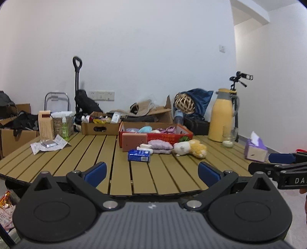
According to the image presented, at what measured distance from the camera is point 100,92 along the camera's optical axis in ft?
4.070

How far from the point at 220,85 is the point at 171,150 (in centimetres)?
124.6

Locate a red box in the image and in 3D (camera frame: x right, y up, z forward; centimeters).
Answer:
[169, 137], at (6.9, -3.9, 60.3)

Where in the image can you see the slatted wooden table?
(86, 153)

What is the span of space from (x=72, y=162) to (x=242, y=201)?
47.8 cm

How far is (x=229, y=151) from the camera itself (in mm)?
619

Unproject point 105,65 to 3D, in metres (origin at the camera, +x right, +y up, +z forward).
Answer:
(-0.435, 0.577, 1.191)

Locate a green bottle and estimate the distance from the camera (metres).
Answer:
(65,129), 0.608 metres

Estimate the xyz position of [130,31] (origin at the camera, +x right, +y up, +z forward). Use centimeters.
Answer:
(-22.1, 93.5, 114.5)

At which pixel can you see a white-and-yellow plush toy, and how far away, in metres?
(190, 149), 0.543 metres

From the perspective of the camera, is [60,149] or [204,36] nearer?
[60,149]

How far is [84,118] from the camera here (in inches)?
26.06

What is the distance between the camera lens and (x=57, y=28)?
0.963m

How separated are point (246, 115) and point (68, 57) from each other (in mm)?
2794

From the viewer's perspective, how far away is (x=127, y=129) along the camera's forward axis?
0.766m

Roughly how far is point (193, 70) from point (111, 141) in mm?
1131

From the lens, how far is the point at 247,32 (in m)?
1.940

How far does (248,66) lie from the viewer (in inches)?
81.41

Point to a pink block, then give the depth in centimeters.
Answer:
[134, 140], 54.6 centimeters

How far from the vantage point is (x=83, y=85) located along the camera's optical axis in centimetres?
119.1

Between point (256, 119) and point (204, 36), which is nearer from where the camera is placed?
point (204, 36)

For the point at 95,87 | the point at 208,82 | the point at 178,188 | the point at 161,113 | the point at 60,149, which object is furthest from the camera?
the point at 208,82

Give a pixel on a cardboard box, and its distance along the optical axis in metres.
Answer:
(100,129), 0.728 metres
